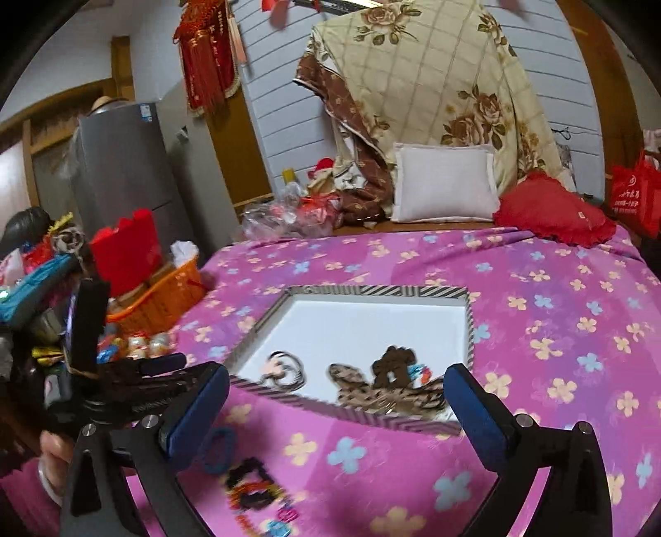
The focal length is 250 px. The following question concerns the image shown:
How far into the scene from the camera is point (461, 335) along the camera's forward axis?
1.066 ft

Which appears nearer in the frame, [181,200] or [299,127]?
[299,127]

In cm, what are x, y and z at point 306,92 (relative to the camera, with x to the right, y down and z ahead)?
(-12.9, -98.3, 95.5)

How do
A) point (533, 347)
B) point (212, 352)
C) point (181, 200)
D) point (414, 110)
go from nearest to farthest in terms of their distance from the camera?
point (533, 347) < point (212, 352) < point (414, 110) < point (181, 200)

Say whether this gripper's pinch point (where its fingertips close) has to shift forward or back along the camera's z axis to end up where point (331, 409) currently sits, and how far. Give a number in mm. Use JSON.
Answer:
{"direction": "forward", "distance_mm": 127}

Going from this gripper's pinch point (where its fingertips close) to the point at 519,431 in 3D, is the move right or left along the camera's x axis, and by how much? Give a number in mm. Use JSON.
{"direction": "right", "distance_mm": 58}

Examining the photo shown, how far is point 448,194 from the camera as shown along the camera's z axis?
0.788 meters

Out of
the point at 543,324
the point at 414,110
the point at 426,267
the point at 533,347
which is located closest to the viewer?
the point at 533,347

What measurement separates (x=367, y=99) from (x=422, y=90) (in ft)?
0.741

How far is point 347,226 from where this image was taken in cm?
98.9

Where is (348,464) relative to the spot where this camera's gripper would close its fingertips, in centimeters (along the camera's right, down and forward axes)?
(1.5, 13.7, 8.8)

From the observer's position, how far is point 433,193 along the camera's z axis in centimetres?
81.6

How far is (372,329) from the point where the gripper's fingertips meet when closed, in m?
0.266

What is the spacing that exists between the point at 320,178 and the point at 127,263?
0.865m

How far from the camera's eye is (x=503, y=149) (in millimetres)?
719

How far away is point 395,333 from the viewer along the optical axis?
0.367 meters

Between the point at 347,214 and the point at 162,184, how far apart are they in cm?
111.6

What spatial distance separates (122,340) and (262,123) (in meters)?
1.248

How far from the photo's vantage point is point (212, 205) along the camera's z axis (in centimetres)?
154.2

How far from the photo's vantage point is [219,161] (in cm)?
131.1

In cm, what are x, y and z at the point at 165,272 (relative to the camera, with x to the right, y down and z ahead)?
(-43.4, -5.6, 56.0)

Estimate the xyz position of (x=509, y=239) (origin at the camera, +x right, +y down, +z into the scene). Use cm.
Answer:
(42.9, -13.0, 50.0)

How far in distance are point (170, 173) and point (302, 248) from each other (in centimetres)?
112.1

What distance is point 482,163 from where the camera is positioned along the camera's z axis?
0.774 meters

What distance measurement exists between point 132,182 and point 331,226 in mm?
1142

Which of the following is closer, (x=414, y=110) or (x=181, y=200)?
(x=414, y=110)

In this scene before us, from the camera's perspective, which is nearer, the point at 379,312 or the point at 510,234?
the point at 379,312
